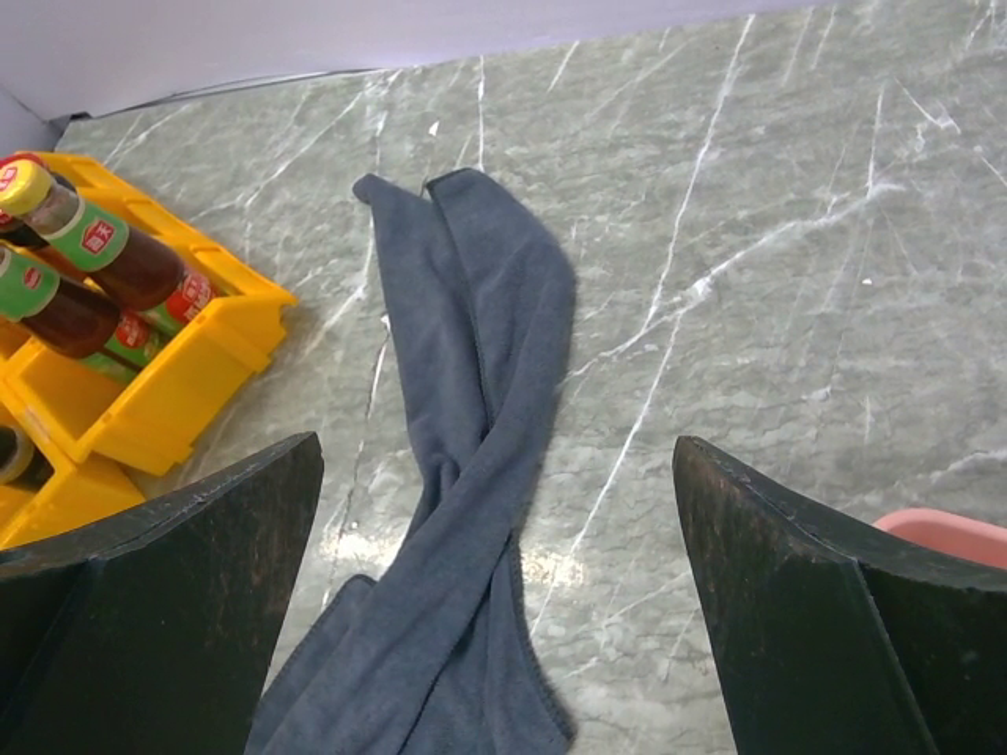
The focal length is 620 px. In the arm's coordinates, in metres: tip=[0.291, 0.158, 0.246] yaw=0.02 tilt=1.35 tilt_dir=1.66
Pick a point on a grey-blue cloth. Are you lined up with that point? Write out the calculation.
Grey-blue cloth: at (417, 664)
Going straight down, the gripper lands at: (630, 587)
Offset right in the image ~ -0.119 m
Offset up in the image ~ -0.040 m
Image right, in the arm's axes = (cos(yaw), sin(yaw)) = (cos(0.02), sin(0.02)) = (1.000, 0.020)
Image up, in the arm's axes = (-sin(yaw), cos(yaw)) = (-0.020, 1.000)
Move = offset right * image right + offset up * image up = -0.119 * (1.000, 0.020) + (-0.040) * (-0.020, 1.000) = (-0.118, -0.042) m
New position = tip + move = (0.291, 0.158) + (-0.118, -0.042) = (0.173, 0.116) m
Length of the move = sqrt((-0.118)**2 + (-0.042)**2) = 0.125 m
Lined up (within 0.02 m)? 0.125 >= 0.02, so no
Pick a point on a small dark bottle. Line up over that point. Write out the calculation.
Small dark bottle: at (25, 471)
Going straight down, the gripper lands at: (630, 587)
Offset right in the image ~ -0.398 m
Offset up in the image ~ 0.080 m
Image right, in the arm's axes = (cos(yaw), sin(yaw)) = (cos(0.02), sin(0.02)) = (1.000, 0.020)
Image up, in the arm's axes = (-sin(yaw), cos(yaw)) = (-0.020, 1.000)
Move = offset right * image right + offset up * image up = -0.398 * (1.000, 0.020) + 0.080 * (-0.020, 1.000) = (-0.400, 0.072) m
New position = tip + move = (0.291, 0.158) + (-0.400, 0.072) = (-0.109, 0.230) m
Length of the move = sqrt((-0.400)**2 + 0.072**2) = 0.406 m
Lined up to begin with (within 0.02 m)? 0.406 >= 0.02, so no
